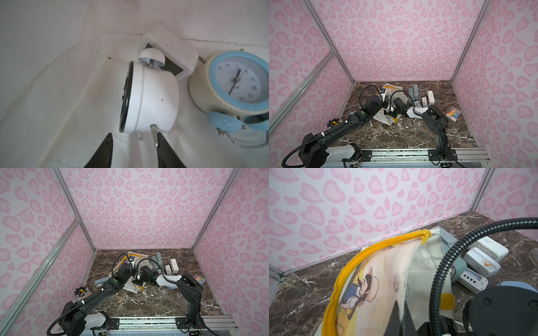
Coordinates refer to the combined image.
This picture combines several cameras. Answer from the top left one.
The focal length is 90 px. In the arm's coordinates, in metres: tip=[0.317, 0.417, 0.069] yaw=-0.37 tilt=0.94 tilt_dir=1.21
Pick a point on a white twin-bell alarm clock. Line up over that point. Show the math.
White twin-bell alarm clock: at (154, 99)
Where the gripper would land: (134, 137)
Gap right in the picture ≈ 0.019 m
Gap up in the picture ≈ 0.030 m
Picture right, in the arm's axes = (cos(yaw), sin(yaw)) = (cos(-0.37), sin(-0.37)) = (0.932, -0.362)
Picture up, in the arm's axes = (-sin(yaw), cos(yaw)) = (0.362, 0.932)
Move = gap right × picture right + gap up × picture up = 0.019 × (0.932, -0.362) + 0.030 × (0.362, 0.932) = (0.029, 0.021) m
New position = tip + move = (0.317, 0.417) + (0.029, 0.021) = (0.346, 0.438) m
Distance to move = √(0.029² + 0.021²) = 0.036 m
Lined up before moving (within 0.02 m)? 0.036 ≥ 0.02, so no
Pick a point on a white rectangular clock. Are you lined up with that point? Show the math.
White rectangular clock: at (171, 47)
Where the gripper would land: (134, 137)
Gap right in the picture ≈ 0.046 m
Gap up in the picture ≈ 0.092 m
Picture right, in the arm's axes = (cos(yaw), sin(yaw)) = (cos(-0.37), sin(-0.37)) = (0.932, -0.362)
Picture up, in the arm's axes = (-sin(yaw), cos(yaw)) = (0.362, 0.932)
Move = gap right × picture right + gap up × picture up = 0.046 × (0.932, -0.362) + 0.092 × (0.362, 0.932) = (0.076, 0.069) m
New position = tip + move = (0.317, 0.417) + (0.076, 0.069) = (0.393, 0.486) m
Distance to move = √(0.076² + 0.069²) = 0.103 m
Lined up (within 0.02 m)? 0.103 ≥ 0.02, so no
